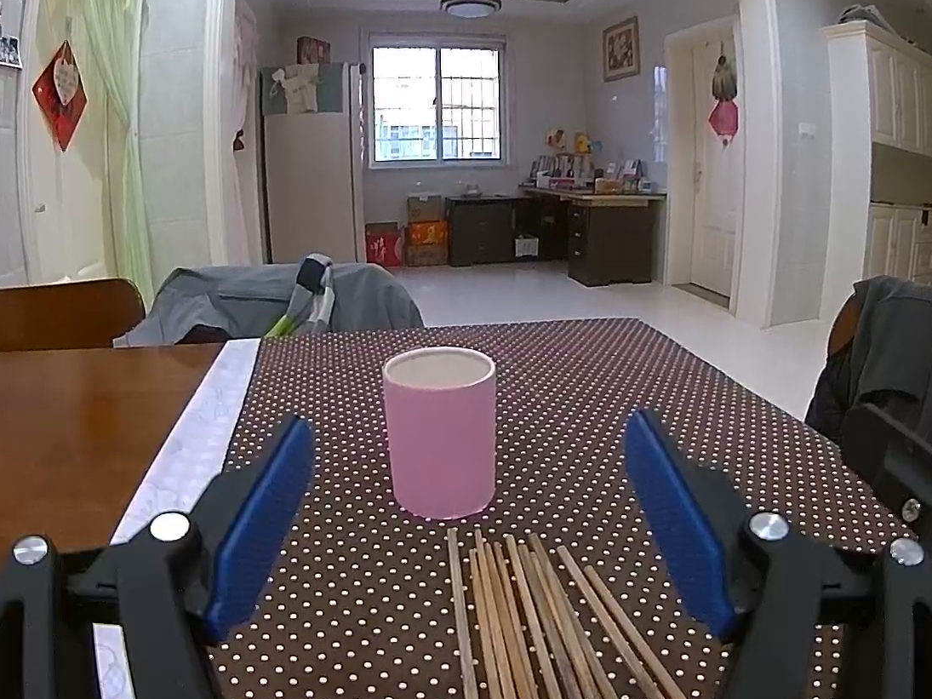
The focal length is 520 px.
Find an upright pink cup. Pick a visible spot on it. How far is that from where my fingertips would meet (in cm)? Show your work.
Where the fingertips would meet: pixel (466, 420), depth ≈ 13.1 cm
Upright pink cup: pixel (440, 435), depth ≈ 36.0 cm
Ahead = object depth − fingertip depth = 36.0 − 13.1 = 22.9 cm
Right of the fingertips ≈ -1.9 cm
Down from the fingertips ≈ 7.2 cm
Total distance = √(ahead² + right² + down²) = √(22.9² + (-1.9)² + 7.2²) = 24.1 cm
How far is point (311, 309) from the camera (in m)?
0.871
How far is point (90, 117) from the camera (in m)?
1.670
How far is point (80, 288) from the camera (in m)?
0.863
